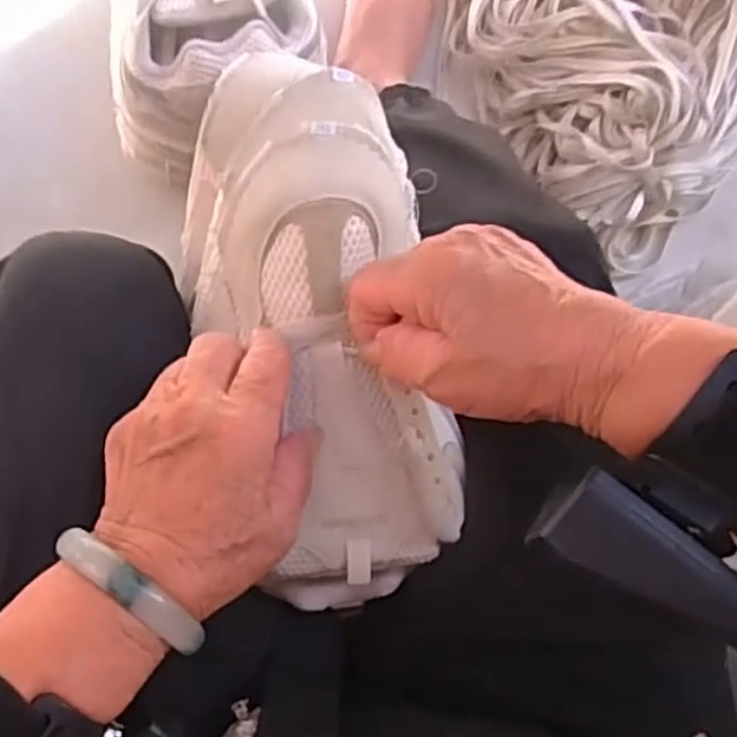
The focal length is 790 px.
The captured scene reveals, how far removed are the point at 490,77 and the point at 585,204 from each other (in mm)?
155

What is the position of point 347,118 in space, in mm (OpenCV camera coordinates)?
(-12, -98, 348)

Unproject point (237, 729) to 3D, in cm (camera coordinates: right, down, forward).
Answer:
(-5.2, 14.4, 29.0)

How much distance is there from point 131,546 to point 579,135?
0.584 meters

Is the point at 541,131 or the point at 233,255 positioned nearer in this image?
the point at 233,255

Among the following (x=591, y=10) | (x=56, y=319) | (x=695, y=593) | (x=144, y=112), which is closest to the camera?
(x=695, y=593)

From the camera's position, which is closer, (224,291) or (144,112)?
(224,291)

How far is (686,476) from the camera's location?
268mm

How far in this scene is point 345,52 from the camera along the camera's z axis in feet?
2.405

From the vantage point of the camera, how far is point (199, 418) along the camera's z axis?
0.932 feet

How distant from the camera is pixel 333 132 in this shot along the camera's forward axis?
344 mm

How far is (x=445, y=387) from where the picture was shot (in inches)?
11.60

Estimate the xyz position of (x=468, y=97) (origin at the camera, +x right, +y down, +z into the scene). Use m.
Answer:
(0.083, -0.238, 0.803)

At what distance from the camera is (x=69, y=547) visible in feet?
0.895

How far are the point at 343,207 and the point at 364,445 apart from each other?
100 millimetres

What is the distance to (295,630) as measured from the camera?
1.184 ft

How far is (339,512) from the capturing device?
0.350 m

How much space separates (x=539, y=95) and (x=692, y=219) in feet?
0.623

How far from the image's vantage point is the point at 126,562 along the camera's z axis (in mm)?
261

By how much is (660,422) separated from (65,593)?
207 mm

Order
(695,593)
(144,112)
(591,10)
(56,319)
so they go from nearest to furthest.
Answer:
1. (695,593)
2. (56,319)
3. (144,112)
4. (591,10)

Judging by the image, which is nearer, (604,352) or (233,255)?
(604,352)
